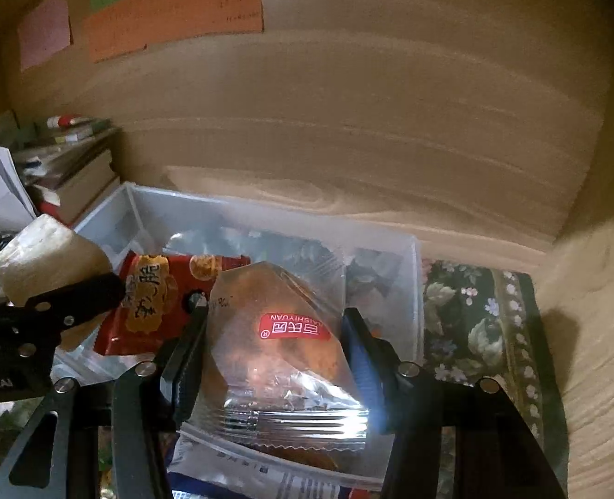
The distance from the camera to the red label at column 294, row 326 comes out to nine centimetres.
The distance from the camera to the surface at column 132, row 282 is eighteen centimetres.
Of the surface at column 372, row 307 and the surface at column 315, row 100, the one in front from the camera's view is the surface at column 315, row 100.
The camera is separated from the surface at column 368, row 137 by twenty-two centimetres.
